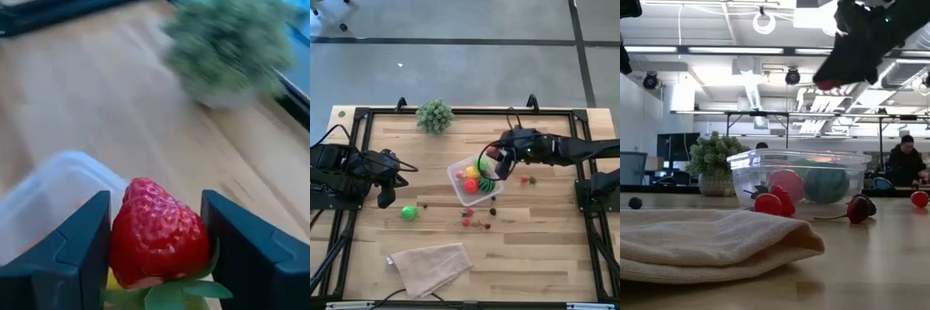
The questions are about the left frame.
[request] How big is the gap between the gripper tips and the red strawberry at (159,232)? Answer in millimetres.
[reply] 22 millimetres.
